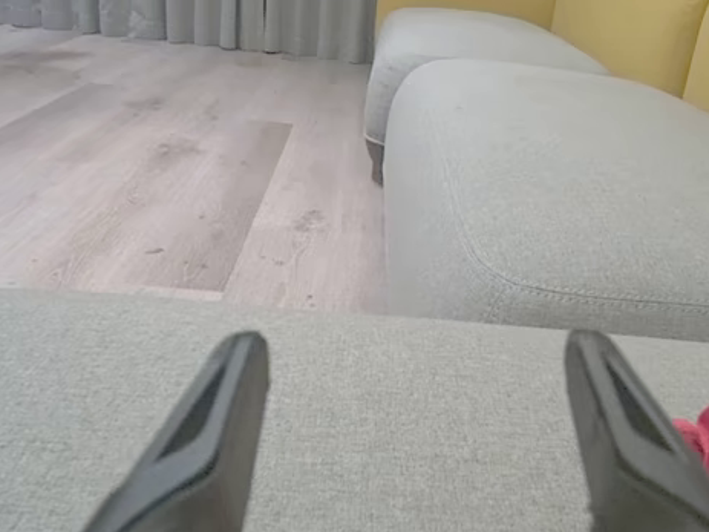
I need to know which is nearer the camera, the spot at (443, 117) or the spot at (620, 247). Answer: the spot at (620, 247)
Out of the spot at (565, 246) and the spot at (32, 220), which one is the farther away? Answer: the spot at (32, 220)
depth of the spot at (111, 69) relative to the spot at (294, 267), how much more
Round it. Spell it out. Answer: one hundred forty-nine centimetres
Camera-to-spot at (129, 17) range? Round it. Spell it out. Answer: three hundred fifty-one centimetres
How far is it from the spot at (32, 220) over to the spot at (443, 117)? Round it. Spell it out. Answer: eighty-four centimetres
If you stretched a string from the spot at (620, 247) straight to the spot at (565, 246), how long would it be? Round it. Spell it out. Answer: five centimetres
In three-dimensional space, how far apart are the spot at (129, 17) and the spot at (111, 69)? Round it. Spell it out. Answer: seventy-nine centimetres
